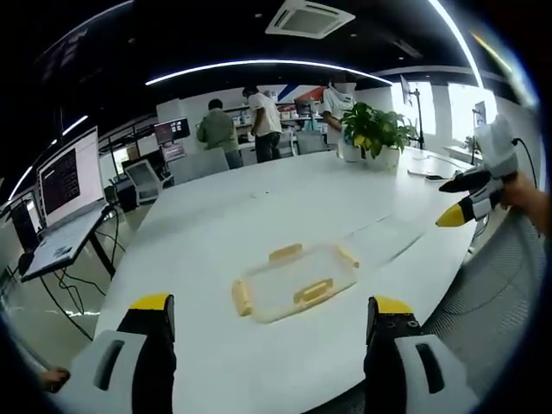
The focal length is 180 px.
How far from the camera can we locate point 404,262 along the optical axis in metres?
0.255

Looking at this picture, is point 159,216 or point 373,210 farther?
point 159,216

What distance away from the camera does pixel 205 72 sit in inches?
140.73

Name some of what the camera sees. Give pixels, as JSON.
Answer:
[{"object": "clear container", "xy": [295, 281]}]

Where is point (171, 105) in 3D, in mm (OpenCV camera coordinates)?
(-3070, -3244, 4139)

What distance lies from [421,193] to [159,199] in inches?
46.83

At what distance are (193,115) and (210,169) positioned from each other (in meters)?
4.392

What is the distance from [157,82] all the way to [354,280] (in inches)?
220.44

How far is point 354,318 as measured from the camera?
194 millimetres

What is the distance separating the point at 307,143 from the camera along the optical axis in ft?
8.821

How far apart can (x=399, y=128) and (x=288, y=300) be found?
829 mm

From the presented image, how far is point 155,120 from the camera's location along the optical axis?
13.712 ft

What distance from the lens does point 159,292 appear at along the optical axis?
0.894 ft

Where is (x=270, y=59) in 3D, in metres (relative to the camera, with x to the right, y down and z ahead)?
(-0.078, -3.973, 3.439)

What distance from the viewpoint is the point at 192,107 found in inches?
171.99

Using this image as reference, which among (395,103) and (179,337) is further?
(395,103)

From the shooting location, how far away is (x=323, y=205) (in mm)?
503

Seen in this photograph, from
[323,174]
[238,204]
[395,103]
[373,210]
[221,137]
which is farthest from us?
[395,103]
